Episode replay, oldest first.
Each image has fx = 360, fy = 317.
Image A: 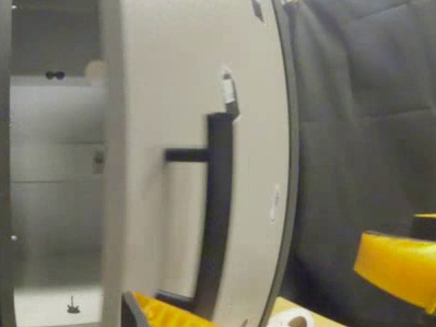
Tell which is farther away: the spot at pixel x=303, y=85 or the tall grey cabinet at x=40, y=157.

That would be the spot at pixel x=303, y=85.

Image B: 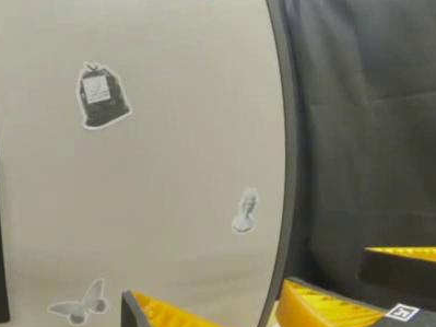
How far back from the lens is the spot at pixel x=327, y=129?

Close to 0.447 metres.

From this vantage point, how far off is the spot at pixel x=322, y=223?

Somewhere near 0.439 metres.

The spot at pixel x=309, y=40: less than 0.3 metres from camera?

No.

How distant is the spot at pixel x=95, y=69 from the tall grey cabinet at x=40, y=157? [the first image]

It's about 0.061 metres.

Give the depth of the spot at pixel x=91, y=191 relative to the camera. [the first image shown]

0.171 metres from the camera.

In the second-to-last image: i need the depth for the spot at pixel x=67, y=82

Maybe 0.161 metres.

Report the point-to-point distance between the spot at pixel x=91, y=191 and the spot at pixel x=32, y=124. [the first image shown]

Roughly 0.050 metres in a straight line.

